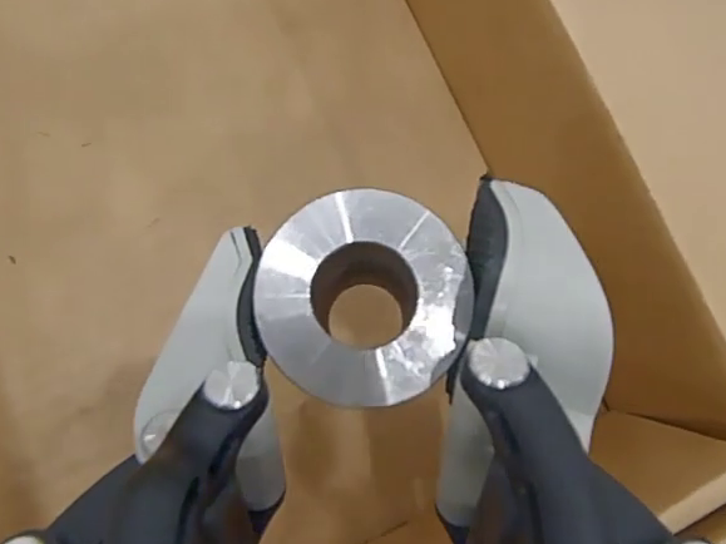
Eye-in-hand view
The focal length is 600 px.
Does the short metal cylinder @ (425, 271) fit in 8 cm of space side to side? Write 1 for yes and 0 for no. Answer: 1
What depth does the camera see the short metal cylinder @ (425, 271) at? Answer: About 11.0 cm
